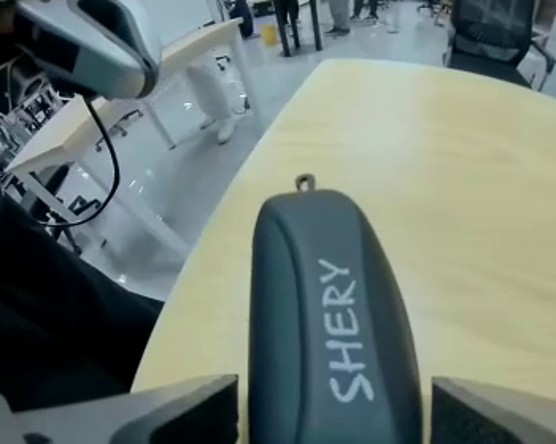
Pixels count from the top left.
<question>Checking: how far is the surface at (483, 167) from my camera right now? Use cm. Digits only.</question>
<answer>15.7</answer>
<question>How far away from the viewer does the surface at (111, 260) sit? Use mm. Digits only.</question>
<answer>1328</answer>
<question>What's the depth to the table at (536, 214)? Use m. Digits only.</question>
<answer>0.117</answer>
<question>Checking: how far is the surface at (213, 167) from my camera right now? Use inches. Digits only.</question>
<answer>61.8</answer>
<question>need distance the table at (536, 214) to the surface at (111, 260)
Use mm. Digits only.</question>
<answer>1704</answer>
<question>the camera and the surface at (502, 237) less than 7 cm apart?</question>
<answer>No.</answer>
